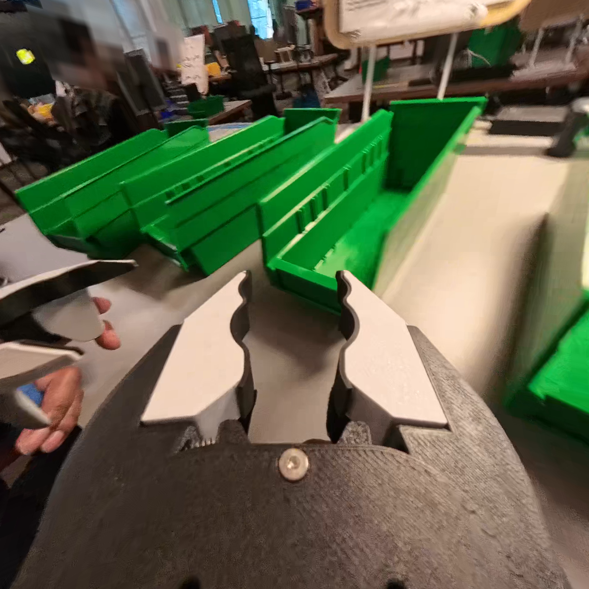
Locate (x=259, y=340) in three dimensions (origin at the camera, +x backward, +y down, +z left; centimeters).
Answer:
(-22.9, 4.2, 3.3)

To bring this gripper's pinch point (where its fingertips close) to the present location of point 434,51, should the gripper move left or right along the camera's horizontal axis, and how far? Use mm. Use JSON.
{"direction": "right", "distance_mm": 1022}

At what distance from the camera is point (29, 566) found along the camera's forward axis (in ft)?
0.134

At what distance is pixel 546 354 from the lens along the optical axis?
4.37 inches

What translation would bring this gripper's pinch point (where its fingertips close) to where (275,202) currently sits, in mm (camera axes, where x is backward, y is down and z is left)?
(-45, -59, 14)

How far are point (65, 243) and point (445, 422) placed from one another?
17.98 inches

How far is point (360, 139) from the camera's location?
0.279 metres

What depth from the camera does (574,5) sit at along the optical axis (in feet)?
3.438

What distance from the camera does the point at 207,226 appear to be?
0.874 ft

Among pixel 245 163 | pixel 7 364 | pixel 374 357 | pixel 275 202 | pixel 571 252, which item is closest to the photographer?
pixel 374 357

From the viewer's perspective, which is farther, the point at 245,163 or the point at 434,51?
the point at 434,51

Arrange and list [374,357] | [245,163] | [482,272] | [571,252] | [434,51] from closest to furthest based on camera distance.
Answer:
[374,357], [571,252], [482,272], [245,163], [434,51]

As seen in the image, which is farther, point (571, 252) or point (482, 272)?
point (482, 272)

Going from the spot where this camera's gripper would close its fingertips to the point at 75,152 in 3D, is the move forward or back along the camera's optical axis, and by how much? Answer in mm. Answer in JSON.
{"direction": "forward", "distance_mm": 2518}

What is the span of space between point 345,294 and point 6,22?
6824 mm

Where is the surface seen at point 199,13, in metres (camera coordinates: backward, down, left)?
(-4.902, -5.565, 1.877)

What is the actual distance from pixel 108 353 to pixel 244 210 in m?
0.209

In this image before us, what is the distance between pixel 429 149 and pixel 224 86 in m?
4.943

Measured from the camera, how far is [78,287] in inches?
7.06

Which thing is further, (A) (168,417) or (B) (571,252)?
(B) (571,252)

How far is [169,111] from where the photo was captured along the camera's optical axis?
2.408m

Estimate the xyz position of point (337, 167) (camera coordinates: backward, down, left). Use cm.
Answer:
(-25.9, -13.3, -4.5)

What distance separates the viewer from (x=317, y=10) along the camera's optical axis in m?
3.874

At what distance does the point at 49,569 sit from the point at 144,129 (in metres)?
2.453

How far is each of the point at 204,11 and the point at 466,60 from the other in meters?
6.277

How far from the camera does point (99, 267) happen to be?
178 mm

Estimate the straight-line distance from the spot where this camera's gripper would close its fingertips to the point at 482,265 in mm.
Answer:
213
